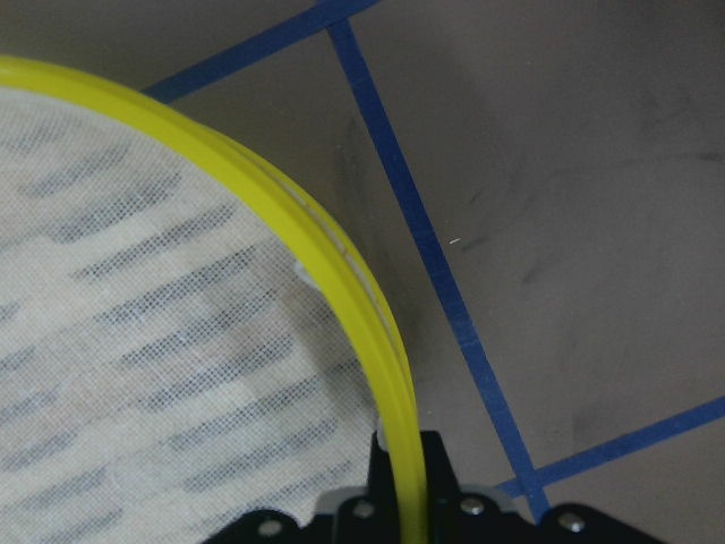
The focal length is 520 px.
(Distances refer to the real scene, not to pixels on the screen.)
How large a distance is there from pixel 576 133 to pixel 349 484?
0.174 metres

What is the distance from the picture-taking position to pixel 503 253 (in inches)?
9.45

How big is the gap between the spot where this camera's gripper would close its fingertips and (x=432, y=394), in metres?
0.093

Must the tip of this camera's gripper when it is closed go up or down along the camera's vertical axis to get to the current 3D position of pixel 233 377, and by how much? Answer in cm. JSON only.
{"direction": "up", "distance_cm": 2.7}

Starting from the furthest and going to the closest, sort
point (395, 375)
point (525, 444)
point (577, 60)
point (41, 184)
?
point (525, 444), point (577, 60), point (41, 184), point (395, 375)

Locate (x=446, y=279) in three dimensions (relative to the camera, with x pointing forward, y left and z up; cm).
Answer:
(24.2, -3.6, -0.5)

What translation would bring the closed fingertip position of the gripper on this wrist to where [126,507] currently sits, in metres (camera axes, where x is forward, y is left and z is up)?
(0.005, 0.087, -0.015)

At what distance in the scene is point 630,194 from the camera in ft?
0.770

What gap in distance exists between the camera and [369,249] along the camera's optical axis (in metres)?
0.241

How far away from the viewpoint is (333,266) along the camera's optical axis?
11.1 cm

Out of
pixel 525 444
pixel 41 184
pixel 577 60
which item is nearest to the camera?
pixel 41 184

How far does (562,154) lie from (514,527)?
0.172 metres

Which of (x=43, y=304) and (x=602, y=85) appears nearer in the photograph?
(x=43, y=304)

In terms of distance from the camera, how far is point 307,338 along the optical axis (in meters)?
0.154

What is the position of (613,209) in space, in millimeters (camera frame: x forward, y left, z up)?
(236, -110, 27)

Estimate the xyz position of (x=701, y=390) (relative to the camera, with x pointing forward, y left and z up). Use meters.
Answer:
(0.247, -0.158, -0.058)

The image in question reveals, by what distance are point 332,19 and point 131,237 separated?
0.137 meters

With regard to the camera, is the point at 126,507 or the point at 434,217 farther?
the point at 434,217

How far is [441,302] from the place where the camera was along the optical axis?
0.244 m

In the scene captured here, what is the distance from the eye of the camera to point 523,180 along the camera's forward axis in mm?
235

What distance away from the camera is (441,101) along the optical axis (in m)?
0.231

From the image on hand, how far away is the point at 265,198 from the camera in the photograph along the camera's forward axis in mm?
108

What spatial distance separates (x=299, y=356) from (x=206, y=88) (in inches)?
5.54

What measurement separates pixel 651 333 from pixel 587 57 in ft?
0.423

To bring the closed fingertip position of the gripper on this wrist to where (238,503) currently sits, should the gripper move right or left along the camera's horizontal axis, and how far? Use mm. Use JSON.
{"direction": "left", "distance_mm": 51}

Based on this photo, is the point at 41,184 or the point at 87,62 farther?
the point at 87,62

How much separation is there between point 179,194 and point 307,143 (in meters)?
0.102
